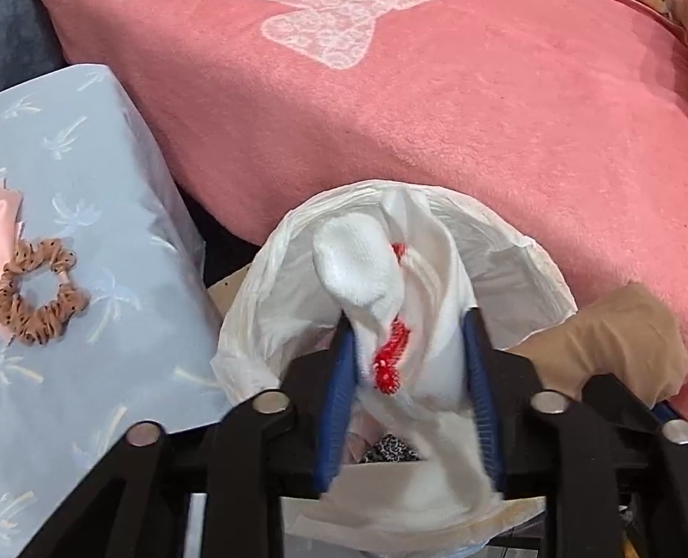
> Estimate the distance that separates the pink-blanketed sofa at (442, 86) and point (357, 78). A rough figure will do.
About 3in, straight-line.
> Check which of the white-lined trash bin at (263, 312) and point (406, 392) is farther from the camera.
That would be the white-lined trash bin at (263, 312).
> Could you estimate how much farther point (229, 222) is from the camera than point (459, 544)? A rough figure will do.
Around 12in, I think.
> Which one is more in the foreground, point (663, 221) or point (292, 399)?
Pretty sure it's point (292, 399).
> i need the depth for the pink-blanketed sofa at (442, 86)
A rough figure will do.
Its depth is about 14in.
> Work out how far point (406, 392) is from the white-lined trash bin at (263, 312). A rough figure will do.
They're about 7in apart.
> Quick one: depth of point (340, 155)? A rough figure will do.
14in, roughly.
